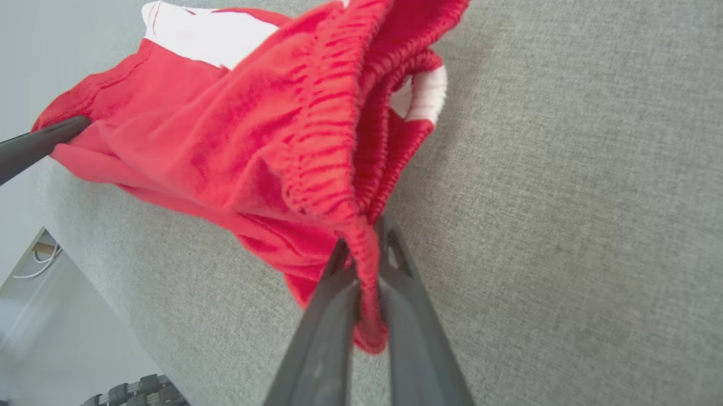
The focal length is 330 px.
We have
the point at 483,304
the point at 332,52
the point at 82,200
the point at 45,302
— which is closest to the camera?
the point at 332,52

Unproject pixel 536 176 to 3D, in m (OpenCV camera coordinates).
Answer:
(0.062, -0.009, 0.114)

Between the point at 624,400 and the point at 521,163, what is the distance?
7.8cm

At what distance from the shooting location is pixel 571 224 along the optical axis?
0.105 meters

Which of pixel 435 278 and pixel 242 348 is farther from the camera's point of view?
pixel 242 348

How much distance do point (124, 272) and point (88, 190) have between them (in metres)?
0.104

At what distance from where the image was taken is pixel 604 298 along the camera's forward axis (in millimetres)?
97

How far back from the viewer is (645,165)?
10.0 centimetres

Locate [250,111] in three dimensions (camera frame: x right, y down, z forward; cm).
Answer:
(-3.3, -2.7, 10.0)

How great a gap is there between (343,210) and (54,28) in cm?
99.9

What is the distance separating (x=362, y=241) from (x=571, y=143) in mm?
86

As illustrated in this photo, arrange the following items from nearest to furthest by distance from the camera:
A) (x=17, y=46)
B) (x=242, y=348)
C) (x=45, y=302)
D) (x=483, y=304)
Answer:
(x=483, y=304), (x=242, y=348), (x=17, y=46), (x=45, y=302)

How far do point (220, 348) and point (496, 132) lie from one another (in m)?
0.164

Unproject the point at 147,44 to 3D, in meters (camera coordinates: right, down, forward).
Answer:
(-0.166, -0.123, 0.257)

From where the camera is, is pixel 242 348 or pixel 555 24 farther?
pixel 242 348

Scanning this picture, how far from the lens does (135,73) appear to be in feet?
0.812

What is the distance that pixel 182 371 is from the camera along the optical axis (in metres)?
0.183

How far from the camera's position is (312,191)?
0.266 ft

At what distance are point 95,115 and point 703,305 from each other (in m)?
0.351

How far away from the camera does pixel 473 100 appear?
0.438 feet

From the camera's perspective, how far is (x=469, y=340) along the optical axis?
11.2 centimetres

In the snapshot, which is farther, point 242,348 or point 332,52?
point 242,348

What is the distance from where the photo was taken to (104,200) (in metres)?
0.261
